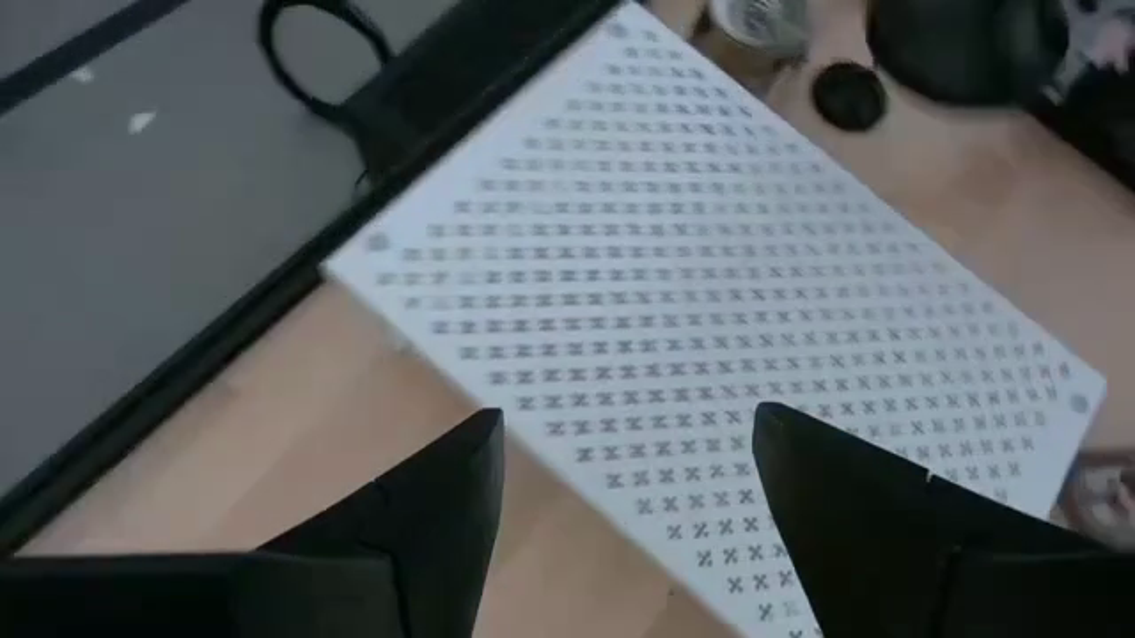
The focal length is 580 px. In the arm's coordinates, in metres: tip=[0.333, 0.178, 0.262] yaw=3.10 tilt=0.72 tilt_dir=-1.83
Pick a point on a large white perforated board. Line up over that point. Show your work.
Large white perforated board: at (635, 264)
Spot straight below the gripper: (537, 482)
Error right in the picture ≈ 0.043 m
Error up in the picture ≈ 0.098 m
Picture right, in the arm's axes = (cos(yaw), sin(yaw)) = (cos(3.10), sin(3.10)) = (-0.999, 0.042)
Picture up, in the arm's axes = (-sin(yaw), cos(yaw)) = (-0.042, -0.999)
Move = error right × picture right + error up × picture up = 0.043 × (-0.999, 0.042) + 0.098 × (-0.042, -0.999) = (-0.047, -0.096) m
Target = tip + move = (0.333, 0.178) + (-0.047, -0.096) = (0.286, 0.082) m
Length of the move = √((-0.047)² + (-0.096)²) = 0.107 m
Already lined up (within 0.02 m)? 0.107 ≥ 0.02, so no
